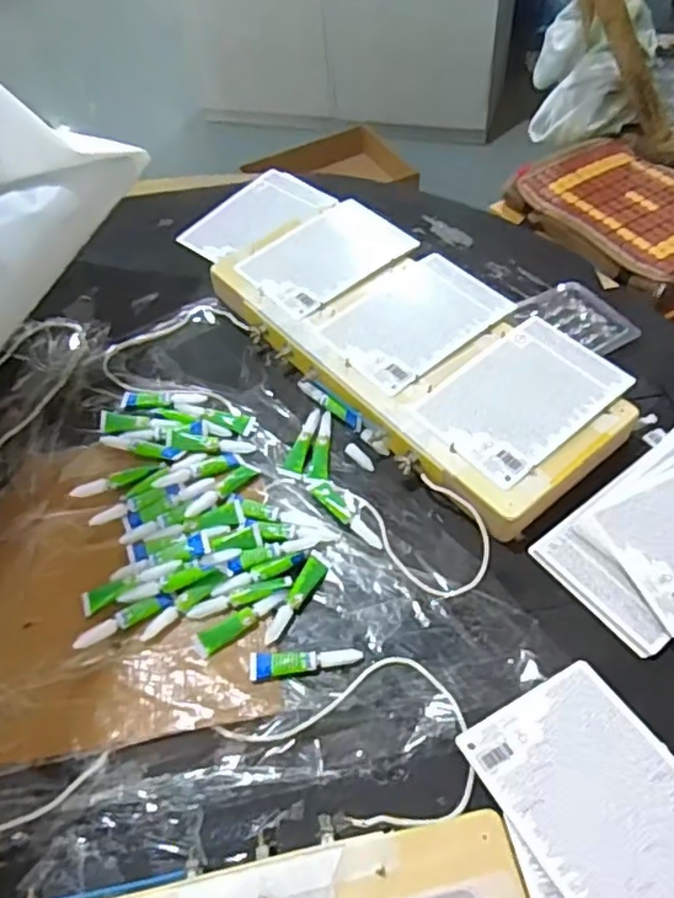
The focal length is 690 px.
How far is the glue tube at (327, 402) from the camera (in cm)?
65.6
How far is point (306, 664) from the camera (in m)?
0.507
